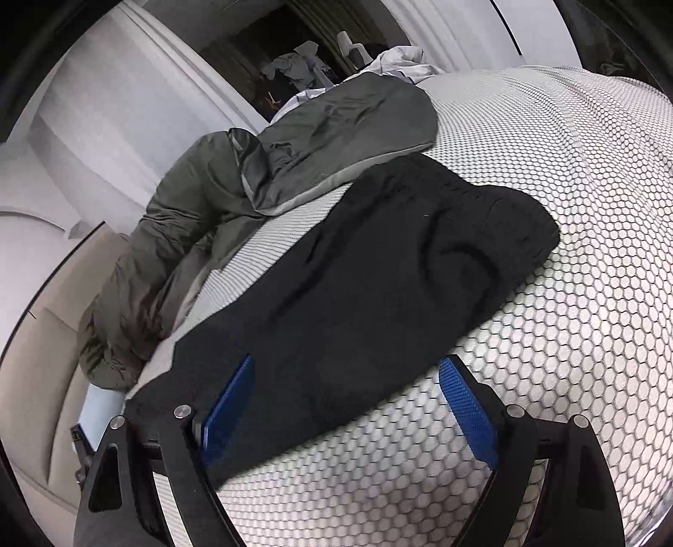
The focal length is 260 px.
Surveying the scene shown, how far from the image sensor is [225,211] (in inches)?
27.85

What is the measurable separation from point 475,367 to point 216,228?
0.850 meters

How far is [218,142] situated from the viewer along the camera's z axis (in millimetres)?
632

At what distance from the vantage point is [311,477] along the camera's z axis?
173 millimetres

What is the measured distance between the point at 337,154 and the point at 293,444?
568 millimetres

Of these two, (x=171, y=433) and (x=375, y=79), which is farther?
(x=375, y=79)

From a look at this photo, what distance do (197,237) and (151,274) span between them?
0.666 feet

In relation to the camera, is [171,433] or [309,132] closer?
[171,433]

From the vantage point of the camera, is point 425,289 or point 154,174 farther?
point 154,174

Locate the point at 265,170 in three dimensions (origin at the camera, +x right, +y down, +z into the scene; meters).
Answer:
(-0.237, -0.356, 0.699)

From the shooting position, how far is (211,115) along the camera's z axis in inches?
50.90

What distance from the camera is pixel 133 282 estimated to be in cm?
65.0

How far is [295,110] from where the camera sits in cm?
83.9

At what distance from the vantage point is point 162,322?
70.5 centimetres

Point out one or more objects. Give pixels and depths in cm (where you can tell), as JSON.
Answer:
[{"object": "pants", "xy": [377, 270], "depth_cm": 22.8}, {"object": "bed", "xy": [567, 320]}]

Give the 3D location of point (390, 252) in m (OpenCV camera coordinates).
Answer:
(0.041, -0.032, 0.228)

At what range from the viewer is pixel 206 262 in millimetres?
769

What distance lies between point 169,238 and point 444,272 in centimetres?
85.8
